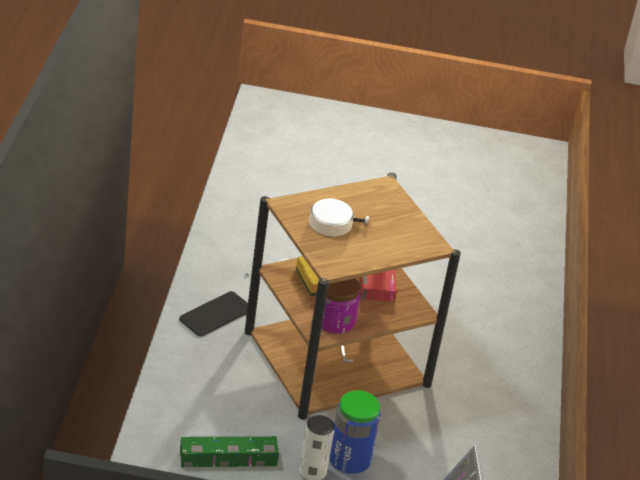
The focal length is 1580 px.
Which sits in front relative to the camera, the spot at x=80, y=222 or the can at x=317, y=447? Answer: the can at x=317, y=447
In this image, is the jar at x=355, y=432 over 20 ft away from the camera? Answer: no
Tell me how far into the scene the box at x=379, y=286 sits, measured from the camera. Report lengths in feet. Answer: 10.6 ft
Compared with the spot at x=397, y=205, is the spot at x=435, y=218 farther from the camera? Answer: yes
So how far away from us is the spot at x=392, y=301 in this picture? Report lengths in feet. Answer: 10.6 ft
